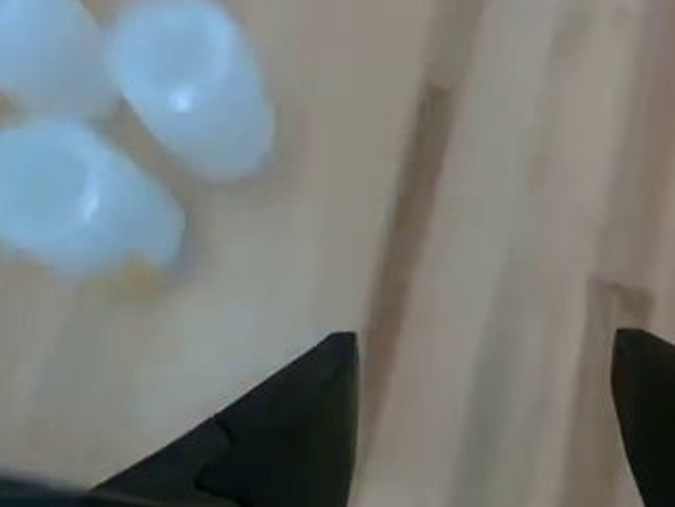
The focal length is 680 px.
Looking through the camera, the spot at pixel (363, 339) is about 14 inches away.
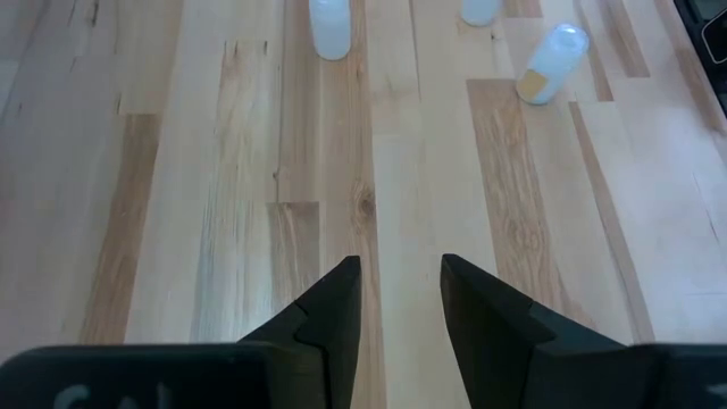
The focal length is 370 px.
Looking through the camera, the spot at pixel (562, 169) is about 12 inches away.
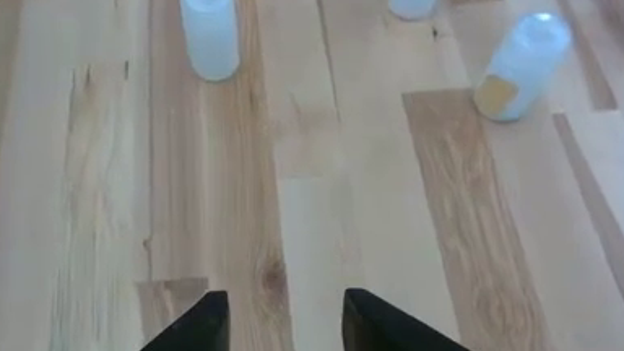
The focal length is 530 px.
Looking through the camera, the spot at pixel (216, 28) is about 13 inches away.
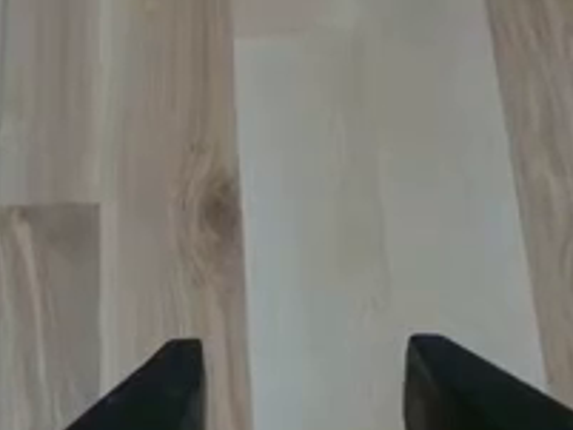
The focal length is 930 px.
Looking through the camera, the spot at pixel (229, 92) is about 12 inches away.
